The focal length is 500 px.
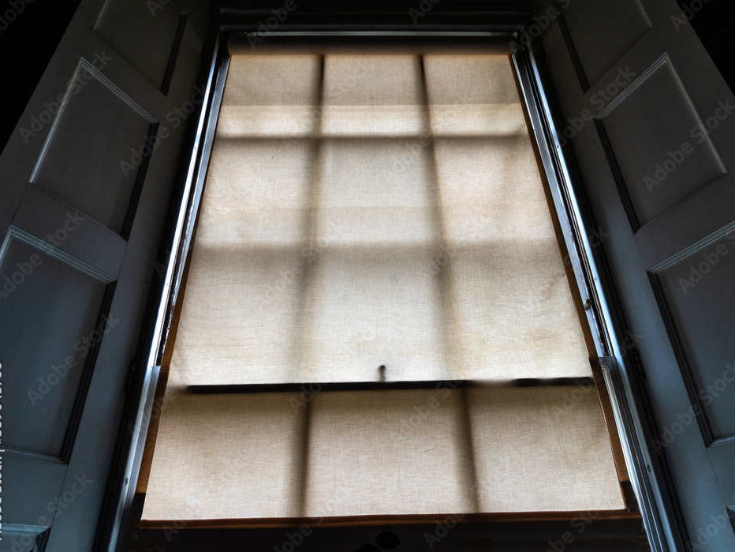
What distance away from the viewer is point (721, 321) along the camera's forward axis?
135 cm

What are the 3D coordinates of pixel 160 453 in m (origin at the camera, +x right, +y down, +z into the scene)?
(-0.63, 0.54, 1.51)

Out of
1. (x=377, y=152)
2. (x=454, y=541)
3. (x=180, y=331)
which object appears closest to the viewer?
(x=454, y=541)

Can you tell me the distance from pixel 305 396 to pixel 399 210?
32.0 inches

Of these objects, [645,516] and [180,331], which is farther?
[180,331]

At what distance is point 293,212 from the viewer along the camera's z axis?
1.96m

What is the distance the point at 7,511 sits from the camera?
1146mm

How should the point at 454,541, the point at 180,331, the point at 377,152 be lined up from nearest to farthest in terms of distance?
the point at 454,541 → the point at 180,331 → the point at 377,152

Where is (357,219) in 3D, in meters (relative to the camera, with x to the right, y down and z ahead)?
(-0.04, -0.22, 1.95)

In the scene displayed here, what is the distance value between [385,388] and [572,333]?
2.20ft

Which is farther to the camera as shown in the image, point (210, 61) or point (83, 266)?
point (210, 61)

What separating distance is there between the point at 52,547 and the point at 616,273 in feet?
5.99

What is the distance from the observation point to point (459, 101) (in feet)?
7.37

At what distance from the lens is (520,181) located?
2.01 metres

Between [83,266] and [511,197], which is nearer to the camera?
[83,266]

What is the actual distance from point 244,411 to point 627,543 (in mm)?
1188

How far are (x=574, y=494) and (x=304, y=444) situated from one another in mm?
819

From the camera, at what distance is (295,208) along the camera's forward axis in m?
1.97

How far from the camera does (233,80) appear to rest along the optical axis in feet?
7.56

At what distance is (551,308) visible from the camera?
174cm

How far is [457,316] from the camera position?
5.73 ft

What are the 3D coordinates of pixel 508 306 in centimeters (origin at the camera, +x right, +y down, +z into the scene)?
(50, 11, 176)

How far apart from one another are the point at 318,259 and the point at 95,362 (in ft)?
2.63
